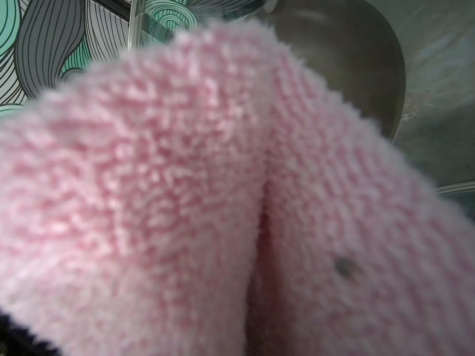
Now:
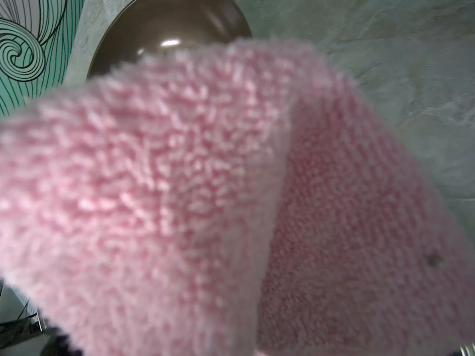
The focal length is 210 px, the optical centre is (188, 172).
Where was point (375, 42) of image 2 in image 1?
out of view
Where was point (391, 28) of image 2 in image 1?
out of view
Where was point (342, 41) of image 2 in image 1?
out of view
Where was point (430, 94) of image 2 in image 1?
out of view
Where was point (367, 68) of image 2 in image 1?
out of view
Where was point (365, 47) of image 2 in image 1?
out of view
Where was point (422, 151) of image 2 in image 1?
out of view
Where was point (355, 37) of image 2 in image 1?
out of view
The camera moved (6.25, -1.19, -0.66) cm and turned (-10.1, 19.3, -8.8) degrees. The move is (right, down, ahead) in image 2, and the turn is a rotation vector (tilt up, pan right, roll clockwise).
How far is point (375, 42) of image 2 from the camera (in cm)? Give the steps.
Match in image 1: out of view, so can't triangulate
Depth by eye ≈ 28.0 cm
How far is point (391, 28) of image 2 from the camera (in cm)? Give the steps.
Match in image 1: out of view, so can't triangulate
Depth by eye ≈ 27.3 cm
